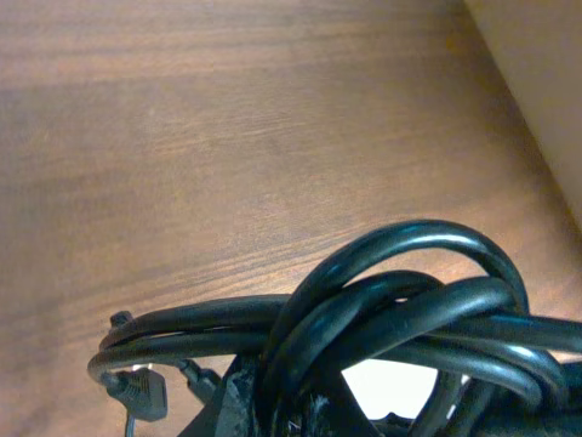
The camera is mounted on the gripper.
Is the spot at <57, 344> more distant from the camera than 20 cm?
Yes
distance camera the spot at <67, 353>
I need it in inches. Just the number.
13.9
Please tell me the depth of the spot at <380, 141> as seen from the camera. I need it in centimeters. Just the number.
59.8
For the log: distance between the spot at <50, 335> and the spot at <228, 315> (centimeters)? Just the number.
33.2
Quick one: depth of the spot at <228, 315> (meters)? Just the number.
0.102
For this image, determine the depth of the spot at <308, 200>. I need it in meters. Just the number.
0.512
